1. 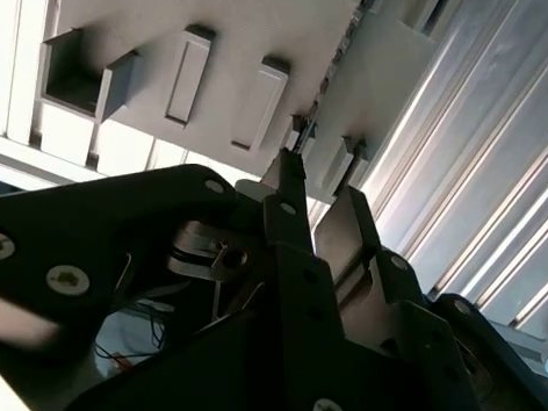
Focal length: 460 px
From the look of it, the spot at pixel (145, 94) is 29.1cm from the camera.
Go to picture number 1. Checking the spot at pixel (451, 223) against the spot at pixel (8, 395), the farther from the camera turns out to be the spot at pixel (451, 223).
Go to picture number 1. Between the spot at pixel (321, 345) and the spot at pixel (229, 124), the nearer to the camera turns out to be the spot at pixel (321, 345).
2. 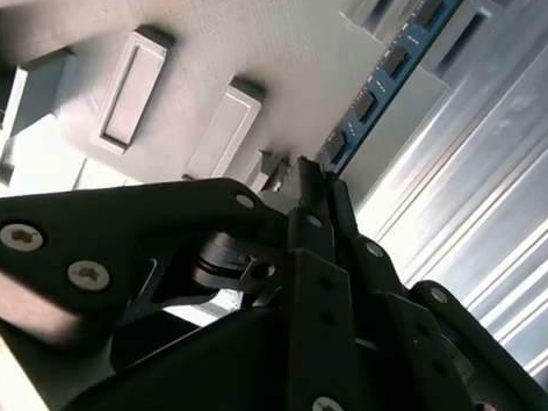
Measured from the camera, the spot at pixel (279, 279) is 10.0cm away.
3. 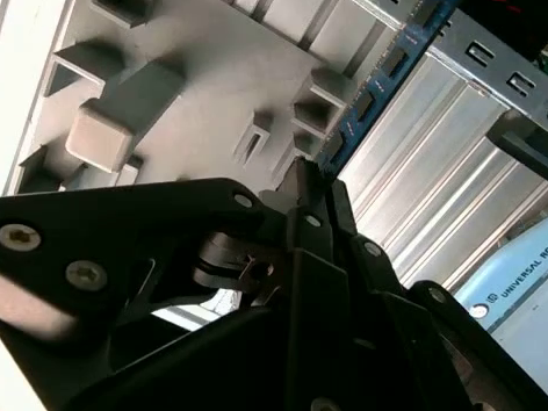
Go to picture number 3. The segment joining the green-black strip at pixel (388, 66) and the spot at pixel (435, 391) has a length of 10.8cm.
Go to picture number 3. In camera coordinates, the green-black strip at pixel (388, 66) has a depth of 15.2cm.
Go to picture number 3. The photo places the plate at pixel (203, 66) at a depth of 34.5cm.
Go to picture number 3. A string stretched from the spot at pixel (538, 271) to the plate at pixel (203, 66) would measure 32.4cm.
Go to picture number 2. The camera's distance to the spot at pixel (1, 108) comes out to 20.5cm.
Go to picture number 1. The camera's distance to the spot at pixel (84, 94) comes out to 27.4cm.
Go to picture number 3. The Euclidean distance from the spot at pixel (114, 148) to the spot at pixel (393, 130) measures 22.3cm.
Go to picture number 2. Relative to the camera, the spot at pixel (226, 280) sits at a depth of 11.5cm.
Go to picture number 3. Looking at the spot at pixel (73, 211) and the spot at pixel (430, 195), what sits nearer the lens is the spot at pixel (73, 211).
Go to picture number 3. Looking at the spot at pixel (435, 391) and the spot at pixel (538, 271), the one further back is the spot at pixel (538, 271).
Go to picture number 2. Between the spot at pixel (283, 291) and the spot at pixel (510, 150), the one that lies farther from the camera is the spot at pixel (510, 150).
